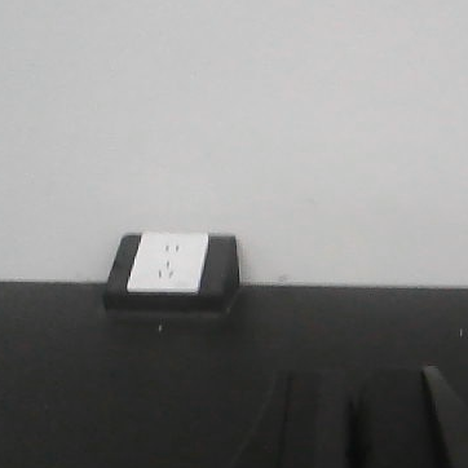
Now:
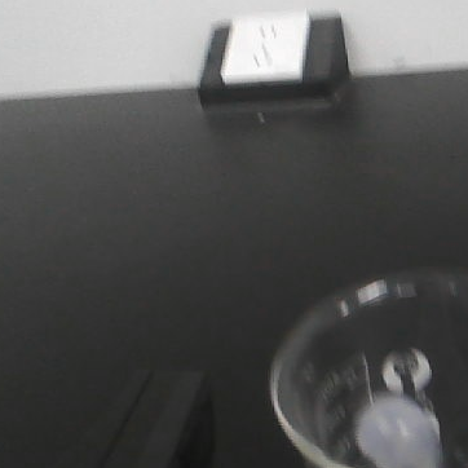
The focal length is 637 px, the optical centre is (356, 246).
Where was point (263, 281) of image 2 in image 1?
out of view
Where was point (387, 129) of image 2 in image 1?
[268, 348]
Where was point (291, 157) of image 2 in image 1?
[186, 371]
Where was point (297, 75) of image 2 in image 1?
[195, 288]
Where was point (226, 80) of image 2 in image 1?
[130, 288]
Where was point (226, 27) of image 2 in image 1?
[136, 240]
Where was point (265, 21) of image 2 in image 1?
[171, 238]
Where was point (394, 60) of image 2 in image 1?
[278, 275]
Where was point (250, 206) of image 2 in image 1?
[148, 423]
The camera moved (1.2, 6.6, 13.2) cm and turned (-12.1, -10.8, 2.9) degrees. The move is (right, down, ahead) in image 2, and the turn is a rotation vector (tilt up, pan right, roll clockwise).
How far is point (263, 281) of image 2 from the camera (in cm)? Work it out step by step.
Match in image 1: out of view, so can't triangulate
Estimated depth ≈ 37.2 cm
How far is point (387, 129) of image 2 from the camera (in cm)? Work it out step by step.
Match in image 1: (268, 348)
Lens distortion: small
Without the rotation = (268, 348) rotated by (12.1, 10.8, -2.9) degrees = (391, 213)
Shift in y = 213 - 129 = 84 px
Pixels from centre = 213 - 246 = -33 px
Depth = (focal length · move down - pixels from centre · move ahead) / shift = (637 · 6.6 - (-33) · 13.2) / 84 = (4204.2 - (-435.6)) / 84 = 4639.8 / 84 = 55.2 cm
